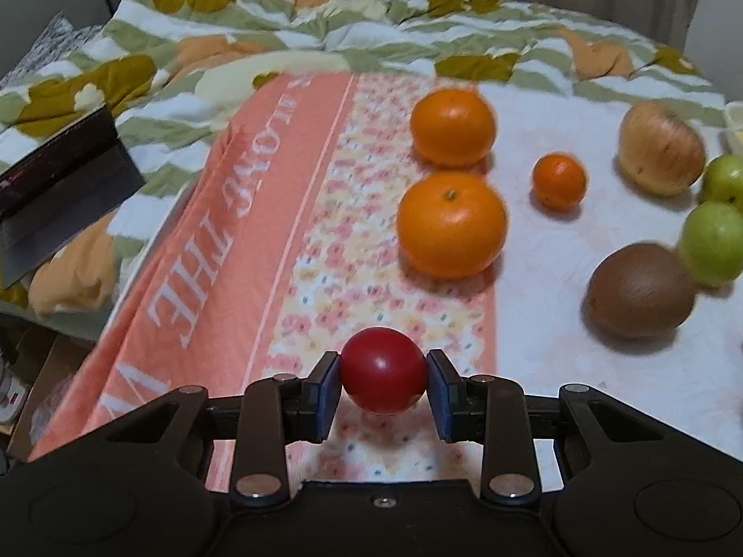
How wide does the red tomato at x=383, y=368 measure, in cm? Format: JSON
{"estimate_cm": 3.0}

Width across the small orange at x=450, y=225, please. Give it in cm. Format: JSON
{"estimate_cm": 5.6}

What's the camera depth reading for the red tomato at x=383, y=368, in cm? Format: JSON
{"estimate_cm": 13.6}

From the camera, how far is the small orange at x=450, y=225, in cm? Format: JSON
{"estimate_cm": 20.1}

